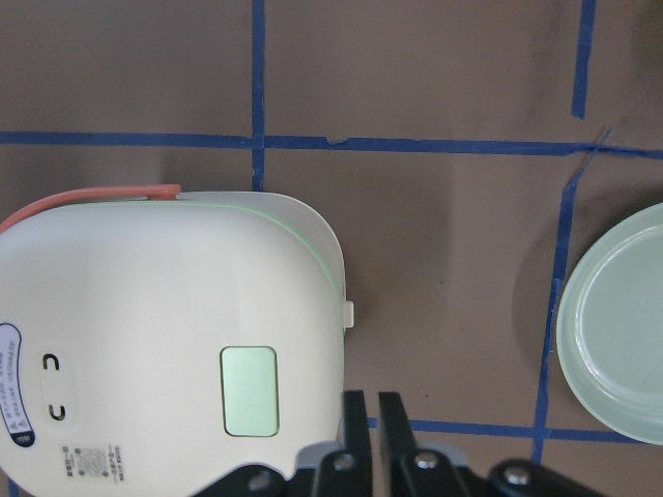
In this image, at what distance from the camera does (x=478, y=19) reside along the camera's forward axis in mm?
358

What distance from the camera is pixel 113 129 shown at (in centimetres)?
39.2

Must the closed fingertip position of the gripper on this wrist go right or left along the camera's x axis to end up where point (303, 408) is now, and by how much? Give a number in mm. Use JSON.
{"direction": "left", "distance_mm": 26}

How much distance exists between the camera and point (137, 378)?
0.223m

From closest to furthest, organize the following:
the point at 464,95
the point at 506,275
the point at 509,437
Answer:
the point at 464,95 → the point at 506,275 → the point at 509,437

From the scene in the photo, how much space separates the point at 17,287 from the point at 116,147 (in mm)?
203

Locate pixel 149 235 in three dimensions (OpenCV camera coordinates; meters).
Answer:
(-0.083, -0.006, 0.218)

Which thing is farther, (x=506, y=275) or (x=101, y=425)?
(x=506, y=275)

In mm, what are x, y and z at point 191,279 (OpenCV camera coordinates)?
(-64, 14, 215)

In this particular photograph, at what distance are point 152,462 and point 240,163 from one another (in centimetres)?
23.5

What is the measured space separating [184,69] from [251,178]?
9.8cm

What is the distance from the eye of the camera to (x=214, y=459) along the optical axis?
230mm

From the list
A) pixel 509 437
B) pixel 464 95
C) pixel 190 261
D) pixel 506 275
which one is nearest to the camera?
pixel 190 261

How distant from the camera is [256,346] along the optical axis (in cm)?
22.0

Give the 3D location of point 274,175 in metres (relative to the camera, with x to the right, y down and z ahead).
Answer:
(-0.048, -0.059, 0.391)

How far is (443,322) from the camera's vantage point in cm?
40.4

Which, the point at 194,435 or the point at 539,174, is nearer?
the point at 194,435

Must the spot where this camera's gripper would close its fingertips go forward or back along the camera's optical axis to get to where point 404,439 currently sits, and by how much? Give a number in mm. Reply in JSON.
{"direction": "back", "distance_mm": 34}

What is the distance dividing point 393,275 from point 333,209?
0.243 feet

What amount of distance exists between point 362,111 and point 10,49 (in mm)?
287

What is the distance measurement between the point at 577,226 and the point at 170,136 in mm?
334

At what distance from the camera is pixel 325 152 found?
385 millimetres

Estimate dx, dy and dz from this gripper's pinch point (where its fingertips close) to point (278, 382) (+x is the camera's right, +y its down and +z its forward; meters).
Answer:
(-0.037, 0.004, 0.063)

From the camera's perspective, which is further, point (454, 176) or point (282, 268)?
point (454, 176)

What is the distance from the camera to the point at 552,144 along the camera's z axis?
37.2 cm

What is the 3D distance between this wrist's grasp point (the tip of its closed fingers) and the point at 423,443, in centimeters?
29.8

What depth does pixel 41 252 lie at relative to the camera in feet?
0.718
